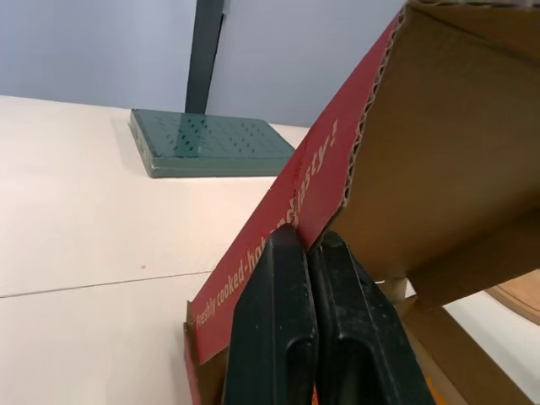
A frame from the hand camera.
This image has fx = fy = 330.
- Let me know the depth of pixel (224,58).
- Looks like 81.6 centimetres.
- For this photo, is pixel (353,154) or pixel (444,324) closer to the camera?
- Going with pixel (353,154).
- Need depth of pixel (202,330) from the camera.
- Looks like 18.6 centimetres.
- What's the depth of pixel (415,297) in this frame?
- 31.1 centimetres, roughly.
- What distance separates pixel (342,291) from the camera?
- Depth: 6.5 centimetres.
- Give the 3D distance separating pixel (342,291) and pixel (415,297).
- roughly 28.4 centimetres
